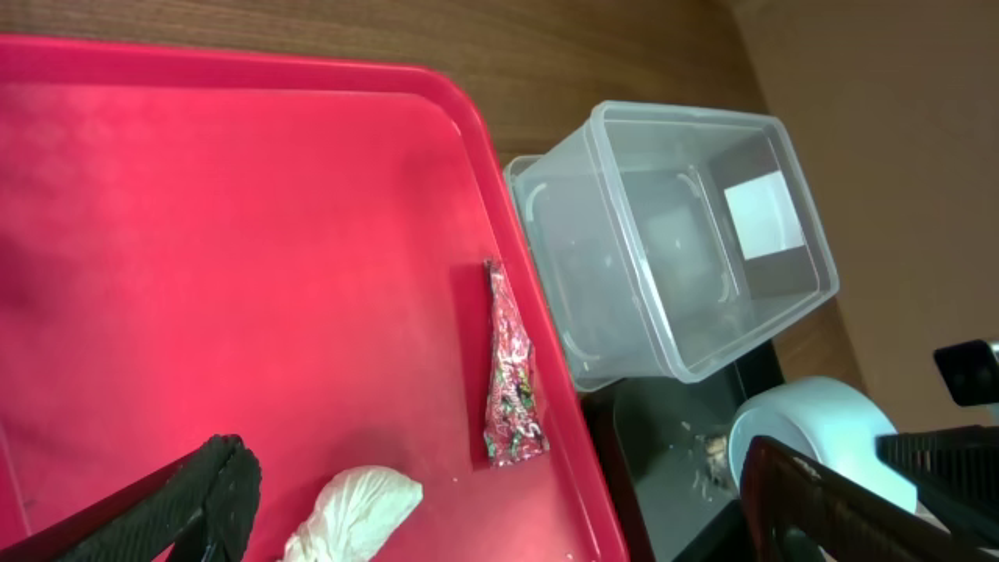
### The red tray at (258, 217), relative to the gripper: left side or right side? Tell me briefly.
Left for the red tray at (258, 217).

